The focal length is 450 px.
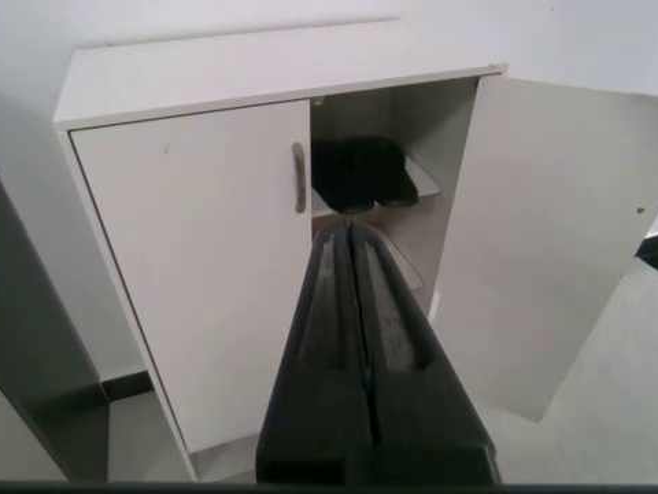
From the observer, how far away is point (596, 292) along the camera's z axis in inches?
26.41

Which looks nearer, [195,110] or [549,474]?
[195,110]

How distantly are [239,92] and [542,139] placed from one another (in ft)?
1.194

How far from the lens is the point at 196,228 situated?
53.1cm

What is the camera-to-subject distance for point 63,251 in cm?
78.9

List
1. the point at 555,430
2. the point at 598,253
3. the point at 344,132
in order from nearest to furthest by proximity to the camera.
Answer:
1. the point at 598,253
2. the point at 344,132
3. the point at 555,430

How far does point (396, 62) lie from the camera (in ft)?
1.796

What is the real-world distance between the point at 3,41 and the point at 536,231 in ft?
2.488

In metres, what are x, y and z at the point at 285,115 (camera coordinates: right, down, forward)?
(-0.047, -0.138, 0.486)

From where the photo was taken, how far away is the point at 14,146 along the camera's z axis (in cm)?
66.6

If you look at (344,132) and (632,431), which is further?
(632,431)

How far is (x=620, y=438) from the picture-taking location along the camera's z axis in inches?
41.79

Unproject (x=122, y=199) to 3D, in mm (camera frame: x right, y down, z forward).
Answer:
(-219, -50, 477)

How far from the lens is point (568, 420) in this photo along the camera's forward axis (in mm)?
1077

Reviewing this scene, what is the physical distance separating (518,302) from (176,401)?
56.1 centimetres

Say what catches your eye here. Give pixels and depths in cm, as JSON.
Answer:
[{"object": "white cabinet", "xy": [203, 261], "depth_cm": 56.4}]

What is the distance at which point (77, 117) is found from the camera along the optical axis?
41.4 centimetres

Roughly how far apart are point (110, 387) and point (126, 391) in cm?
4.2
